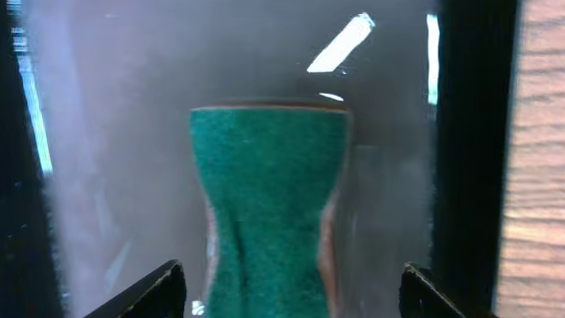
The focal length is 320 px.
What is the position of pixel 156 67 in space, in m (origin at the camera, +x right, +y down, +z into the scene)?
(-0.052, -0.038, 0.135)

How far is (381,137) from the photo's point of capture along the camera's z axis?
133 millimetres

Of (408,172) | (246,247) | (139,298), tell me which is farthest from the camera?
(408,172)

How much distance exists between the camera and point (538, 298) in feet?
0.46

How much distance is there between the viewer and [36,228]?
0.477ft

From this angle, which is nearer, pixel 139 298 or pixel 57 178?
pixel 139 298

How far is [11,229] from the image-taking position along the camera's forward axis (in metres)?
0.14

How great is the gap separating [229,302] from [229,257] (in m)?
0.02

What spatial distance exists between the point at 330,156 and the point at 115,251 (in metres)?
0.11

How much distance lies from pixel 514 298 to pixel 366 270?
6.9cm

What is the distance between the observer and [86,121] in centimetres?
14.2

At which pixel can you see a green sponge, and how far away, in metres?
[269, 211], 0.112 metres

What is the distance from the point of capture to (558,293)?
0.460ft

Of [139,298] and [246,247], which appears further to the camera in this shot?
[246,247]

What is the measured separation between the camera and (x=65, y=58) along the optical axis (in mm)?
137

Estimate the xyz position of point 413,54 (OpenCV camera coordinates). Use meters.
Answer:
(0.052, -0.041, 0.126)

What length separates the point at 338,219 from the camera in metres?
0.14

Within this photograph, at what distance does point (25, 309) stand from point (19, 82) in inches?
3.82
